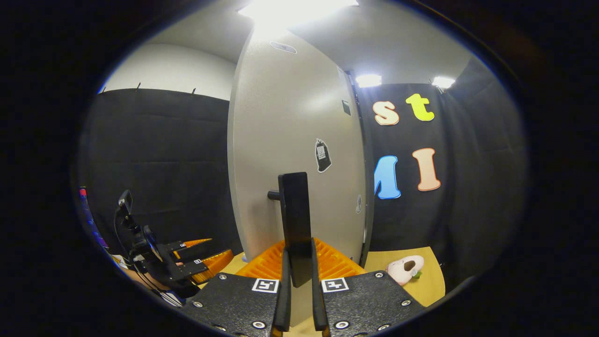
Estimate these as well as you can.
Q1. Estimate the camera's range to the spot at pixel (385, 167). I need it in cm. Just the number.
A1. 80.3

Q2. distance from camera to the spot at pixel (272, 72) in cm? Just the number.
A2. 14.6

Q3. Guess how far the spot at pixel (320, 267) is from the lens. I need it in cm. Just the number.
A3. 8.4

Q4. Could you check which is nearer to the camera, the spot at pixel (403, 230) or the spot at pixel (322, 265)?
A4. spot at pixel (322, 265)

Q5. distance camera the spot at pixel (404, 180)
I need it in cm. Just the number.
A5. 73.3

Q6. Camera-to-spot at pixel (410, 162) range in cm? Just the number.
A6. 72.0

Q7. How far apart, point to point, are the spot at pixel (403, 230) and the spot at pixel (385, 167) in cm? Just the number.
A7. 47.5

